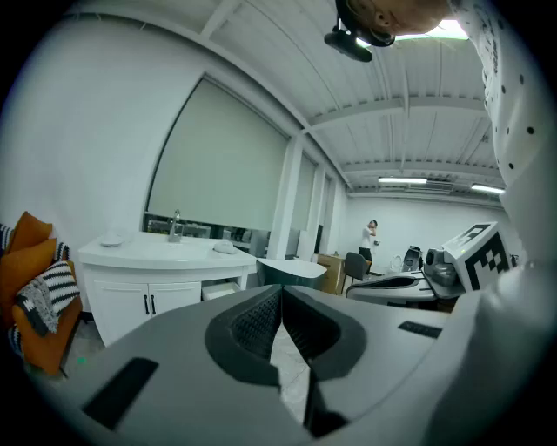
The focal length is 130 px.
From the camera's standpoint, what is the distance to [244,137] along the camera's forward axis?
4.686 ft

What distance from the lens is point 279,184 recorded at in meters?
2.001

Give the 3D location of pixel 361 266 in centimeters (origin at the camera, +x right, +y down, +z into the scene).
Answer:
(129.9, 73.2, 183.3)

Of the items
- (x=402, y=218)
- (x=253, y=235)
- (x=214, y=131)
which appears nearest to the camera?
(x=214, y=131)

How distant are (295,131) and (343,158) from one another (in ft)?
5.291

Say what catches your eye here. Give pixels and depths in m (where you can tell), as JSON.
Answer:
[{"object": "drawer", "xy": [221, 290], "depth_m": 0.790}, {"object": "sink cabinet", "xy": [130, 300]}]

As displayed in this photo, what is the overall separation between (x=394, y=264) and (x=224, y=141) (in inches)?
185.30

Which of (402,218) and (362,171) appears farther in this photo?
(402,218)

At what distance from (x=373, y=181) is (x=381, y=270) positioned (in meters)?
2.811

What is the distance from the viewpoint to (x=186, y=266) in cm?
56.1

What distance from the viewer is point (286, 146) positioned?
2.015m

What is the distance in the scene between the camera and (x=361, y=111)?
1.314m

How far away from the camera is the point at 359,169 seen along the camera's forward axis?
2862 millimetres

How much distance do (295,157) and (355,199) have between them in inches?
128.60

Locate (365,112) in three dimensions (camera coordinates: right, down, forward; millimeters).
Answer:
(1154, -1477, 1286)

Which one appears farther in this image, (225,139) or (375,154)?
(375,154)

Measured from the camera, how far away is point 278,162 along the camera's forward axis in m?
1.925

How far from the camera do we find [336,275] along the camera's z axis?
207.1 centimetres
